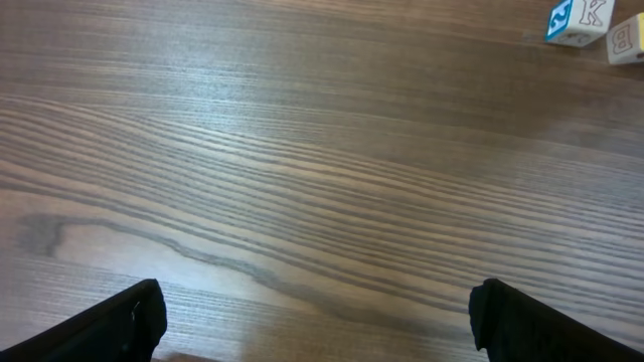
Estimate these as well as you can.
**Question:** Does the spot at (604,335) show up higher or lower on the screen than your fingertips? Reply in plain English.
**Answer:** In the photo, the spot at (604,335) appears lower than the fingertips.

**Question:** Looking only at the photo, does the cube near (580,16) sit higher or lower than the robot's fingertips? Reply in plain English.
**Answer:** In the photo, the cube near (580,16) appears higher than the robot's fingertips.

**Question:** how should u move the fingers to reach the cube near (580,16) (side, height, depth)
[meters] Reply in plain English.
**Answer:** I can touch the cube near (580,16) with my fingertips by moving 0.199m to the right, 0.077m up and 0.210m forward.

